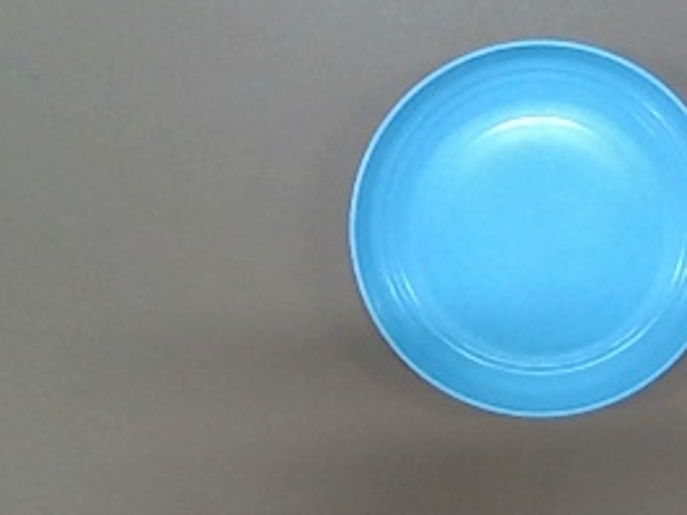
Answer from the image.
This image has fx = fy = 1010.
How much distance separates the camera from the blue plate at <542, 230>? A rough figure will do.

21 inches

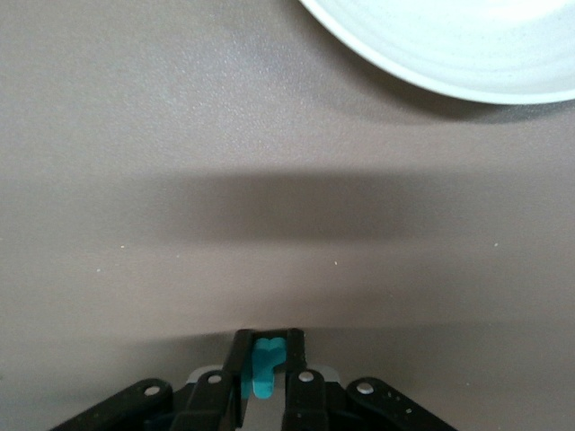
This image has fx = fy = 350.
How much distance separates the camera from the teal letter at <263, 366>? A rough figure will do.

6 inches

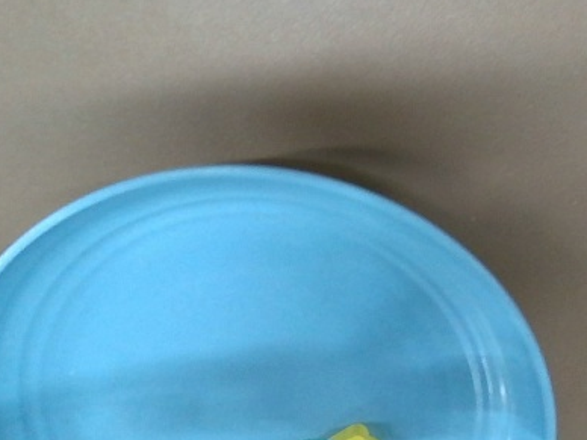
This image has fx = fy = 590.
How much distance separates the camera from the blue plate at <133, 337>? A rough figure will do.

8 inches

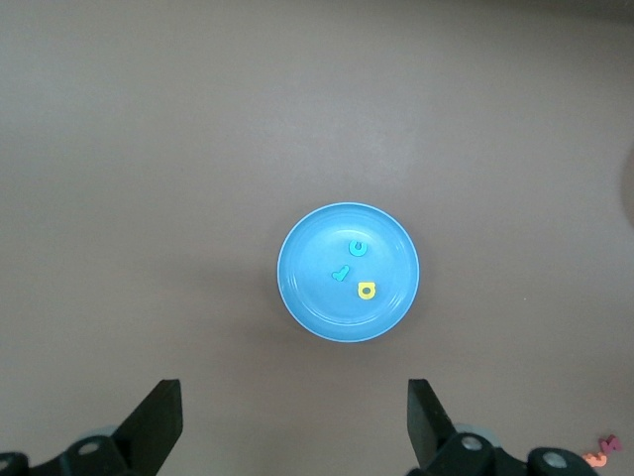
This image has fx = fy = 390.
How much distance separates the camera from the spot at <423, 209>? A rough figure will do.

21 inches

